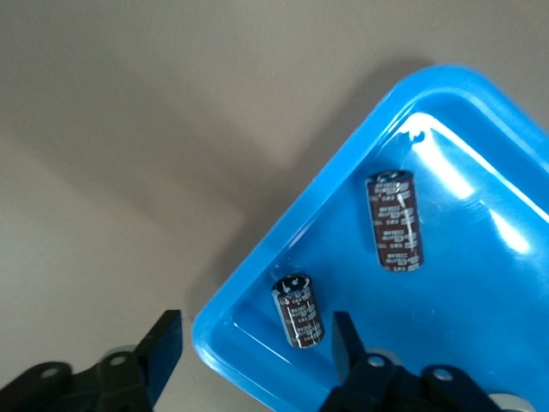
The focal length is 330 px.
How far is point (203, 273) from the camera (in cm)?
26.4
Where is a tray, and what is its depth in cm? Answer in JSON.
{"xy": [469, 311], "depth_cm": 24.6}
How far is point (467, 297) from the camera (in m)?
0.24
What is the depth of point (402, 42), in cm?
19.6
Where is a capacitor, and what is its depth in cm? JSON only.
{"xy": [294, 298], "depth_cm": 22.8}
